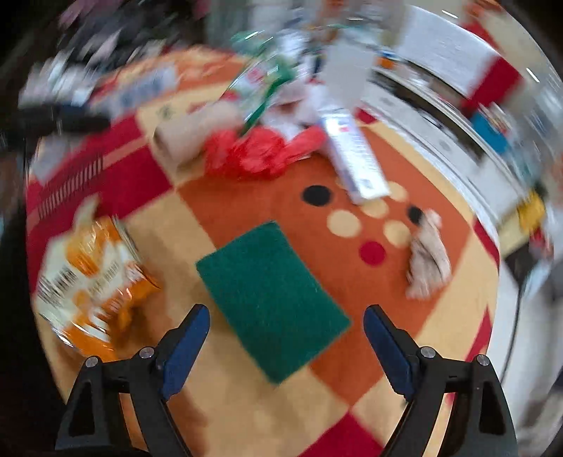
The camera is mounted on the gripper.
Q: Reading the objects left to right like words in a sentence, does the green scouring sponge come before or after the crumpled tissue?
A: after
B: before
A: B
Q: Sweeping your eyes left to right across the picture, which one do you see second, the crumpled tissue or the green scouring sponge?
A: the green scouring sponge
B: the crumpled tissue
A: B
